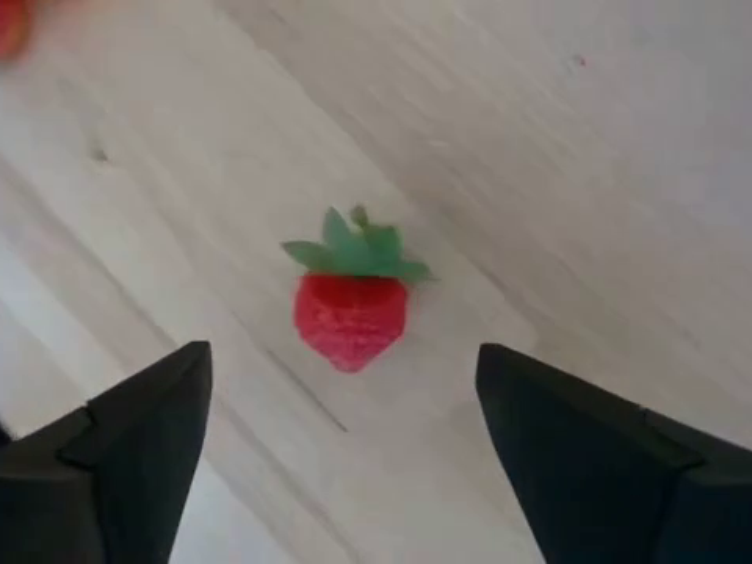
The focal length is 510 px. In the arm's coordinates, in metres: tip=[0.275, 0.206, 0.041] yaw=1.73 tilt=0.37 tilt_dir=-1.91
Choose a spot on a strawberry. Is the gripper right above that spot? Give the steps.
Strawberry: at (350, 301)
Spot straight below the gripper: (377, 328)
Error right in the image ≈ -0.008 m
Error up in the image ≈ 0.006 m
Image right, in the arm's axes = (cos(yaw), sin(yaw)) = (cos(1.73), sin(1.73)) = (-0.159, 0.987)
Image up, in the arm's axes = (-sin(yaw), cos(yaw)) = (-0.987, -0.159)
Move = error right × image right + error up × image up = -0.008 × (-0.159, 0.987) + 0.006 × (-0.987, -0.159) = (-0.005, -0.009) m
New position = tip + move = (0.275, 0.206) + (-0.005, -0.009) = (0.270, 0.197) m
Length of the move = √((-0.005)² + (-0.009)²) = 0.010 m
Lined up (within 0.02 m)? 0.010 < 0.02, so yes
